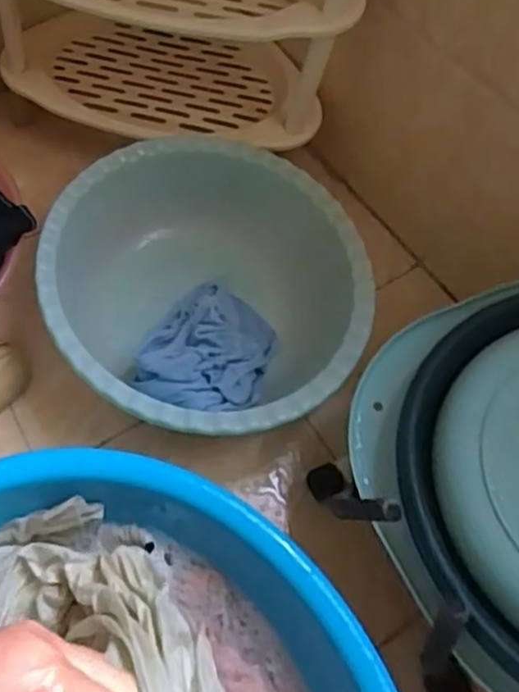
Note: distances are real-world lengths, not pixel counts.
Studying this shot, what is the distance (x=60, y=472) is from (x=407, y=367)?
34.9 cm

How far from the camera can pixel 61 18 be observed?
2.891 ft

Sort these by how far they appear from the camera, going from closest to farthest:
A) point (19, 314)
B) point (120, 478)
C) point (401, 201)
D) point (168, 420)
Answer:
1. point (120, 478)
2. point (168, 420)
3. point (19, 314)
4. point (401, 201)

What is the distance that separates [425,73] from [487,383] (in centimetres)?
40.3

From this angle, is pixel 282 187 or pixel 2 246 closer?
pixel 2 246

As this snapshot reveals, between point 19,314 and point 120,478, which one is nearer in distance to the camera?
point 120,478

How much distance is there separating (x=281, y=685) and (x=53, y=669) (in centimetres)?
39.1

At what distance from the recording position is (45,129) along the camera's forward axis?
0.932m

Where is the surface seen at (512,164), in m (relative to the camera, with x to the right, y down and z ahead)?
(0.287, -0.219, 0.793)

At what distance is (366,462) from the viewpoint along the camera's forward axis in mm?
687

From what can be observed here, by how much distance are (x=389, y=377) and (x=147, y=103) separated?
513 mm

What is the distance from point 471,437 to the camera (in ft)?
2.062

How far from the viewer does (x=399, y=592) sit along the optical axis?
2.498 ft

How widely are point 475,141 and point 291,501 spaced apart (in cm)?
47.3

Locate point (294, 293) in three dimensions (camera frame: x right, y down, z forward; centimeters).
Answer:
(4.0, -7.5, 85.9)

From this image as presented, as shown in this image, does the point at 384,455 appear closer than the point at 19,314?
Yes

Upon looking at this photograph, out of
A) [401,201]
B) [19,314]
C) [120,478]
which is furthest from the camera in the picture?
[401,201]

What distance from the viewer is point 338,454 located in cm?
81.7

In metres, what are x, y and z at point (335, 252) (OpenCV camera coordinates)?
(0.090, -0.123, 0.837)

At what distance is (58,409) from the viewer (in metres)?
0.766

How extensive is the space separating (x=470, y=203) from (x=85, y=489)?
1.897ft

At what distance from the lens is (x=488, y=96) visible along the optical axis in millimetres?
771

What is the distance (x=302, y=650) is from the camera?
0.632 meters
